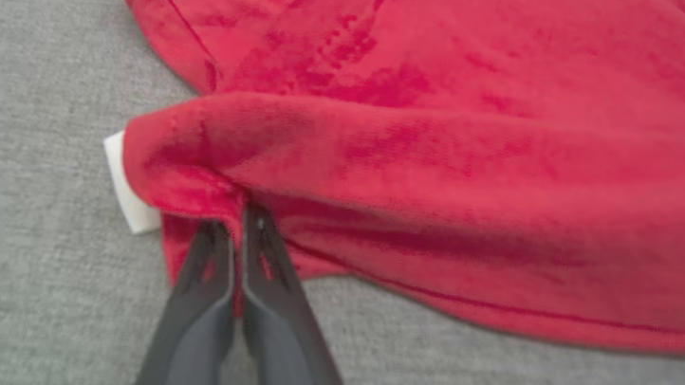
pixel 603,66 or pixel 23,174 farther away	pixel 603,66
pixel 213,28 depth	12.1 centimetres
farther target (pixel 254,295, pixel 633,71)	pixel 633,71
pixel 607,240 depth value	10.0 centimetres
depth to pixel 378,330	9.1 centimetres
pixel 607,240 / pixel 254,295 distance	7.0 centimetres
